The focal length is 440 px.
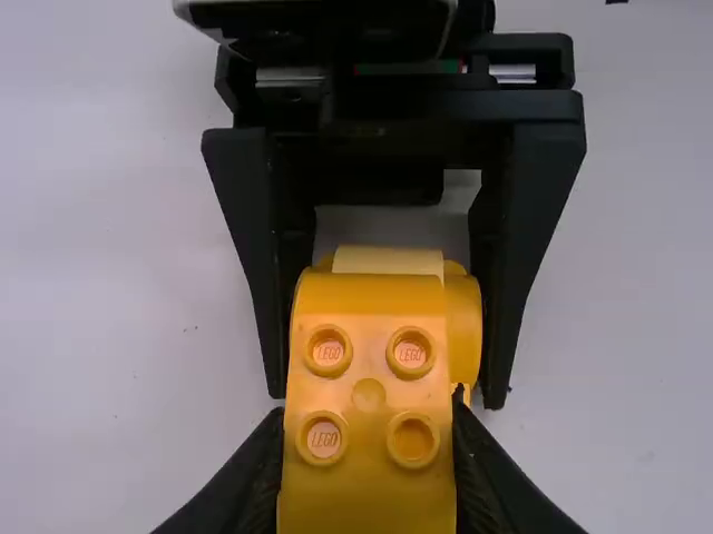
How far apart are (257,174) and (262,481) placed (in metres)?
0.077

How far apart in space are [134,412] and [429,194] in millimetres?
131

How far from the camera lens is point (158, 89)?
0.228 m

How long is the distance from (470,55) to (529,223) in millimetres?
47

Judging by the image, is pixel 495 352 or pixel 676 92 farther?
pixel 676 92

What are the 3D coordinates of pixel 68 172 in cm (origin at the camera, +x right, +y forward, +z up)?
(-13.8, 20.0, 4.6)

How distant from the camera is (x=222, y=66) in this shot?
0.121 metres

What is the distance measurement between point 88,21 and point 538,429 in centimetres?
32.6

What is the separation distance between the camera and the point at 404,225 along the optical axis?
178 millimetres

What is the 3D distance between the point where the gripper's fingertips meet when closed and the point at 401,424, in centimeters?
1.4

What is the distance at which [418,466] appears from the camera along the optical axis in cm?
7.9

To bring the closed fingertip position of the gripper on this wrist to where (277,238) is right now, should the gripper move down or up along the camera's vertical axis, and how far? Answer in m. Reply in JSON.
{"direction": "up", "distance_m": 0.043}

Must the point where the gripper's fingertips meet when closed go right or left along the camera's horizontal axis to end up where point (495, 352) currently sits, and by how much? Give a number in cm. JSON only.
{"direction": "right", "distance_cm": 3.6}

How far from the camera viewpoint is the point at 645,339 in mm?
151

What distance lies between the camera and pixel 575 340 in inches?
5.97

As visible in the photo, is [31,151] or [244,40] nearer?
[244,40]

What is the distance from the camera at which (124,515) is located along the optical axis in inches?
5.12

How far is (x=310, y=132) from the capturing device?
12.3 cm

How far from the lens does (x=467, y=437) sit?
76mm

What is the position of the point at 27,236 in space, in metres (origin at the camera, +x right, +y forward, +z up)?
(-0.144, 0.183, 0.015)

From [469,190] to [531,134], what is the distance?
0.254 feet

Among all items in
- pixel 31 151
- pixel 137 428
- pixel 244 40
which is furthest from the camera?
pixel 31 151

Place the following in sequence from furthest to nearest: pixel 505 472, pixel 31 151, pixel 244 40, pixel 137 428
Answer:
pixel 31 151 > pixel 137 428 > pixel 244 40 > pixel 505 472

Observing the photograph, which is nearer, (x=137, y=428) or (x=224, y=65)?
(x=224, y=65)

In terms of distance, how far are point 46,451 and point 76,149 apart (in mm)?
140

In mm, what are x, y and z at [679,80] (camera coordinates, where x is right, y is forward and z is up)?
(157, 217, 96)

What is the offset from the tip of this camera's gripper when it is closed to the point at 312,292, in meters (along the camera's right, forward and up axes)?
(-0.012, 0.002, 0.030)
